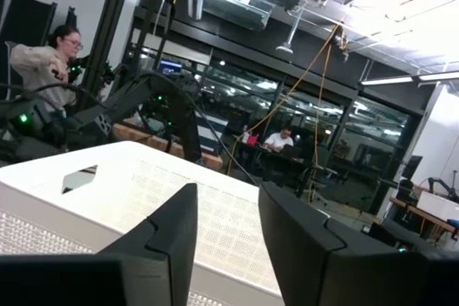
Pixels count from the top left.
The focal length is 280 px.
Image vertical correction to aim the jaws at the basket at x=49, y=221: down
lateral gap from the jaws to the basket: left 13.4 cm
